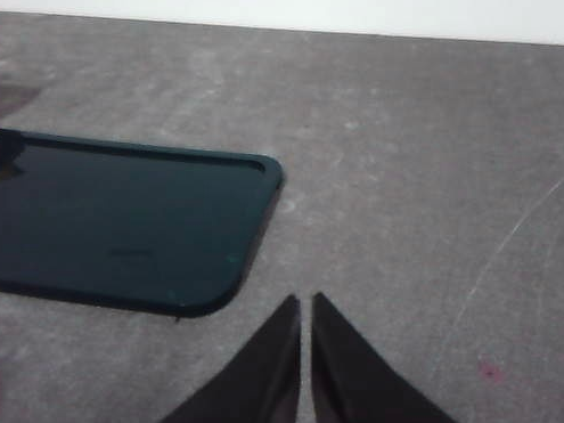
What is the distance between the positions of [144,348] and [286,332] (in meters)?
0.18

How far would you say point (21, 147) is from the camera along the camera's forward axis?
42.7cm

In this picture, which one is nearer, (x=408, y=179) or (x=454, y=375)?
(x=454, y=375)

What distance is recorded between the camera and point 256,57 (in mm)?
608

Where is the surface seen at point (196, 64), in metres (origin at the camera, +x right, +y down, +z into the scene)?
(-0.098, -0.169, 0.587)

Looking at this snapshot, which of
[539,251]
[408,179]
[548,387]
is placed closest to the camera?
[548,387]

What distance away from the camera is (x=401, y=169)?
15.63 inches

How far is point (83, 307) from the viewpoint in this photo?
28.6 cm

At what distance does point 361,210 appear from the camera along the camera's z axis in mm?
354

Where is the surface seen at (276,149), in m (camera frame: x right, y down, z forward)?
(-0.005, -0.051, 0.425)

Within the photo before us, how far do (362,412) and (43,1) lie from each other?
829 millimetres

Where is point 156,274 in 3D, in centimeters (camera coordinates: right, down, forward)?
(-7.2, 3.6, 30.0)

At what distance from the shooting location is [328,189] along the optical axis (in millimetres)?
376

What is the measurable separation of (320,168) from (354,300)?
0.14m

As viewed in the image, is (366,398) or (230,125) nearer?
(366,398)

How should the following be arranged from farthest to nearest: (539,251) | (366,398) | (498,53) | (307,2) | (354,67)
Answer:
(307,2), (498,53), (354,67), (539,251), (366,398)

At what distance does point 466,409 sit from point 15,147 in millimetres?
384

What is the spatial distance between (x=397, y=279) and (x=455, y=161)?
0.15m

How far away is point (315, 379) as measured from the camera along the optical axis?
11.2 centimetres

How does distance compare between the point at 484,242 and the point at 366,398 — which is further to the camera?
the point at 484,242

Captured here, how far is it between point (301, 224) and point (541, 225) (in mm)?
160

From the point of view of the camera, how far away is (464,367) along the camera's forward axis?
0.815ft

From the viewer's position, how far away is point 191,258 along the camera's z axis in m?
0.31
